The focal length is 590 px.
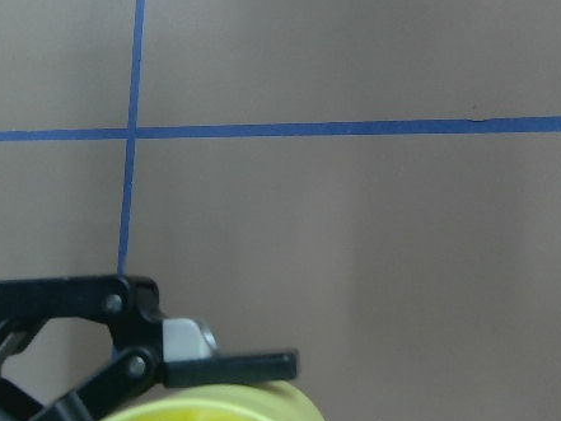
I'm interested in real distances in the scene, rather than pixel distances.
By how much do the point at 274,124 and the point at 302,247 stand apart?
10.2cm

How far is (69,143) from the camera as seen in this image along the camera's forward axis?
0.570 m

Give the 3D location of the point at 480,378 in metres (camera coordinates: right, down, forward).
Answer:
(0.133, 0.112, 0.394)

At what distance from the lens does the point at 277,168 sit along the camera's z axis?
1.532 ft

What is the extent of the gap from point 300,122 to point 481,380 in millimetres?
227

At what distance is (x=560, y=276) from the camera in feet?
1.226

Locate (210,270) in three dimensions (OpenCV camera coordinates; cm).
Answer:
(-5.8, 4.9, 49.2)

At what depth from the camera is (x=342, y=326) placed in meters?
0.438

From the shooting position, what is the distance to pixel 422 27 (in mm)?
417

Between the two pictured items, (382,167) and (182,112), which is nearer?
(382,167)

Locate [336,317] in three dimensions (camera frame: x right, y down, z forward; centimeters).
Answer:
(4.2, 7.9, 44.1)

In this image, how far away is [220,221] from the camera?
49.0 centimetres

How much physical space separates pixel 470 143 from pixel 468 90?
0.037 metres

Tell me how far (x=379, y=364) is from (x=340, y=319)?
4.2cm

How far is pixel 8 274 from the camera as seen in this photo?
60.0cm

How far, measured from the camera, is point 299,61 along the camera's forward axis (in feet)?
1.514

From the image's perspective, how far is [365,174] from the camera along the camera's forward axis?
434 millimetres

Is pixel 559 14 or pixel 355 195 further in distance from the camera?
pixel 355 195

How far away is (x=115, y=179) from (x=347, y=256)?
23.6cm

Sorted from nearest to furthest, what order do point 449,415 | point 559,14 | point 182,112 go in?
point 559,14, point 449,415, point 182,112

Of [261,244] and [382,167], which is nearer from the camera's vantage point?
[382,167]

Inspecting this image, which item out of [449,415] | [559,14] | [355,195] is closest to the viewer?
[559,14]
